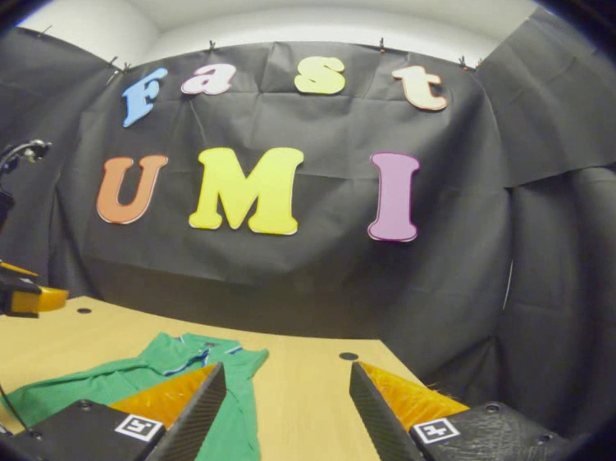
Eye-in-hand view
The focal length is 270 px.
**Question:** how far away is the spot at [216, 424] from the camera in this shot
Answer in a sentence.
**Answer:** From the lens, the spot at [216, 424] is about 27.0 centimeters away.

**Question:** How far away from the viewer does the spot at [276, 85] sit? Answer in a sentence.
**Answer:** The distance from the camera to the spot at [276, 85] is 87.0 centimeters.

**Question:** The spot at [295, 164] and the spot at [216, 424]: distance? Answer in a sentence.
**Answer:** The distance separating the spot at [295, 164] and the spot at [216, 424] is roughly 78.5 centimeters.

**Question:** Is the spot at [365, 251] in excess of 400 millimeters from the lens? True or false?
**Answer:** True.

